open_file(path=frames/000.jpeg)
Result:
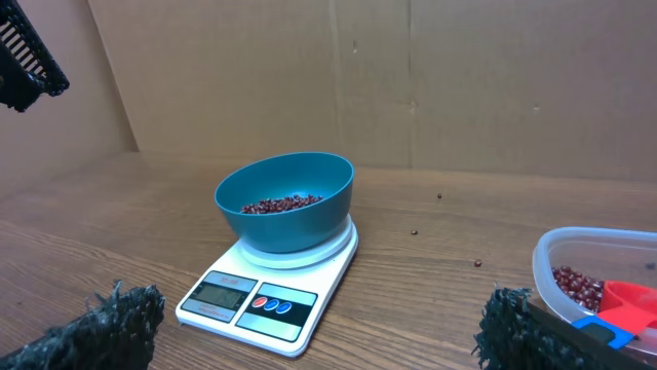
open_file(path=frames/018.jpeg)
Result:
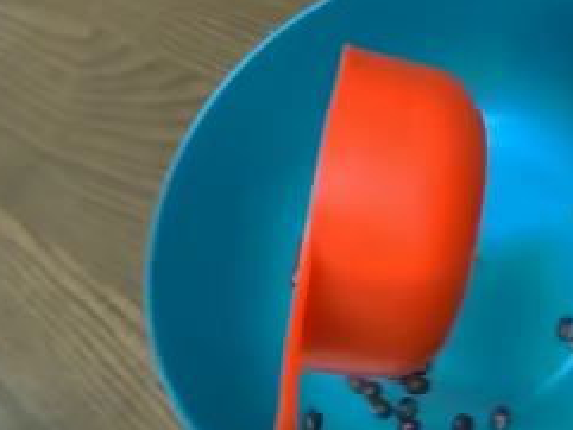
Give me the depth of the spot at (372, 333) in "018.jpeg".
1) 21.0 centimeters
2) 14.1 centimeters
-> 2
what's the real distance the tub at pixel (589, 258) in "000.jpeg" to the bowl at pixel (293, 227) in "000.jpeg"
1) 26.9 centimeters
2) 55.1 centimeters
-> 1
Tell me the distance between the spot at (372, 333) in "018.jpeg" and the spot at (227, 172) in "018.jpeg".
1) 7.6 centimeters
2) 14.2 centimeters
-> 2
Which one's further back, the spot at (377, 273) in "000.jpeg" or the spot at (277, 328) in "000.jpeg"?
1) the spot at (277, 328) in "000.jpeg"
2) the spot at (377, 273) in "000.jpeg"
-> 2
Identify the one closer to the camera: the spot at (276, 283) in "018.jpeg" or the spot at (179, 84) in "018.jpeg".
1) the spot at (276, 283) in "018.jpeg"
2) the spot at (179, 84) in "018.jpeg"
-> 1
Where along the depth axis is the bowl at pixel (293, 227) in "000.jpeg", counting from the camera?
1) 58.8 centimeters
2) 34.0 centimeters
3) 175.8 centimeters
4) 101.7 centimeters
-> 2
